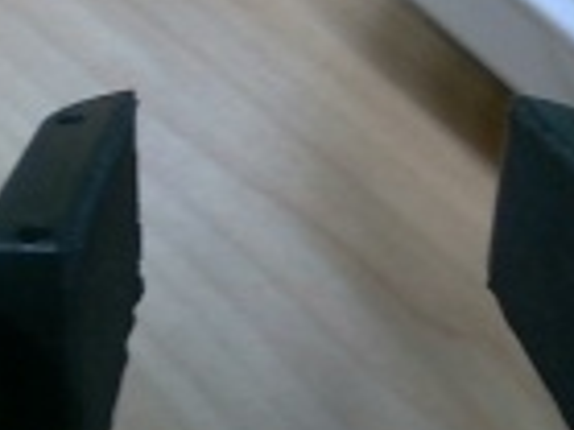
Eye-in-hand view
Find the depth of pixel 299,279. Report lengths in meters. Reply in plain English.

The estimated depth of pixel 299,279 from the camera is 0.174 meters.

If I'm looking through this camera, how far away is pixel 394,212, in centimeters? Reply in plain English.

From where the picture was taken, pixel 394,212 is about 18.5 centimeters away.

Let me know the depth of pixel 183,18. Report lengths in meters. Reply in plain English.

In this image, the depth of pixel 183,18 is roughly 0.199 meters.

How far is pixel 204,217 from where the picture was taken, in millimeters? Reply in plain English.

Pixel 204,217 lies at roughly 177 millimeters from the camera.

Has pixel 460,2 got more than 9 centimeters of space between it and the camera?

yes

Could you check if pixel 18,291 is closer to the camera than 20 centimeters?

yes

